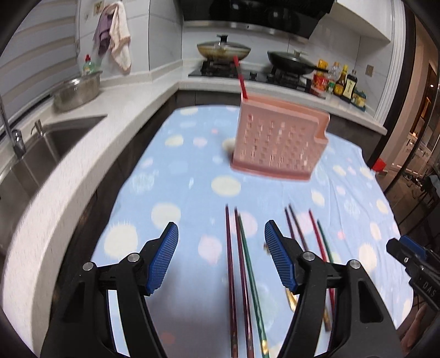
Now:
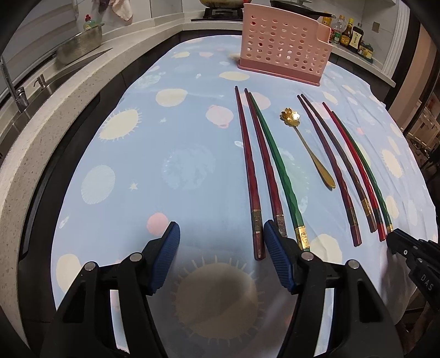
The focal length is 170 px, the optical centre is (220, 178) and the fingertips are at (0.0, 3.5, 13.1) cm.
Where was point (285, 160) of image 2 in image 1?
[261, 293]
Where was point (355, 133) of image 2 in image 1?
[335, 241]
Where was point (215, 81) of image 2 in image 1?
[207, 195]
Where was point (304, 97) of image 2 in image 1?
[291, 209]
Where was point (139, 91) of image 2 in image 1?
[134, 199]
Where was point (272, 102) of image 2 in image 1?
[259, 225]
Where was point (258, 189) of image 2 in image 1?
[236, 319]
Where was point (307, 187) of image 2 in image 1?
[275, 310]
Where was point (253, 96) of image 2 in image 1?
[241, 218]
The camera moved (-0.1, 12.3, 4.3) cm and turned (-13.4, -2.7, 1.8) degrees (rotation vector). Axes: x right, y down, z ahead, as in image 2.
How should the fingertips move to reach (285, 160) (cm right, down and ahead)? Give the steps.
Match in image 1: (261, 293)
Lens distortion: too large to triangulate
Depth by eye ≈ 16.7 cm
Right of the camera ≈ 6.8 cm
Down from the camera ≈ -1.9 cm
Offset = (right, down, depth) - fingertips = (6.8, -1.9, 16.7) - (0.0, 3.5, 13.1) = (6.8, -5.4, 3.6) cm
Would closing now pinch that exact spot? no
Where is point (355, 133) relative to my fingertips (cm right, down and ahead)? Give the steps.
Match in image 1: (335, 241)
Lens distortion: too large to triangulate
Depth by eye ≈ 20.5 cm
Right of the camera ≈ 22.3 cm
Down from the camera ≈ -7.5 cm
Offset = (right, down, depth) - fingertips = (22.3, -7.5, 20.5) - (0.0, 3.5, 13.1) = (22.3, -11.0, 7.4) cm
Would closing now pinch that exact spot? no
